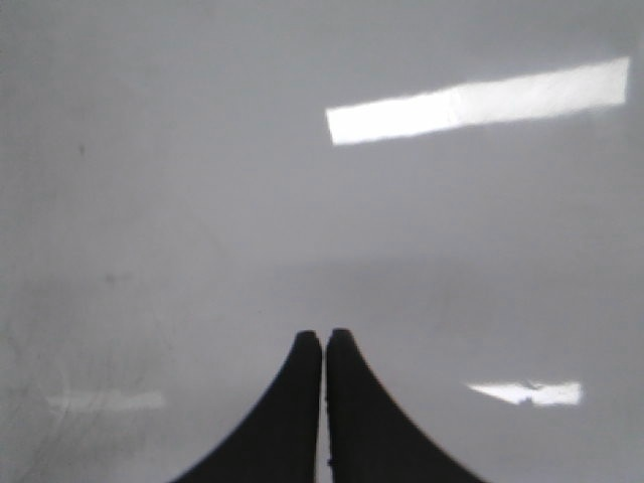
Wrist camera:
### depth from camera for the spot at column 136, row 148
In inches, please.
10.9

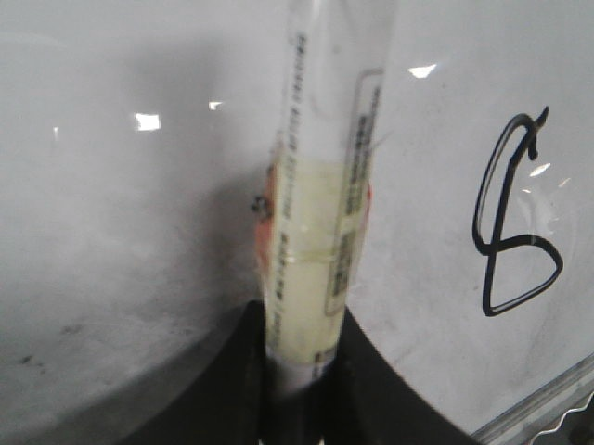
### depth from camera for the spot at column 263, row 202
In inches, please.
4.6

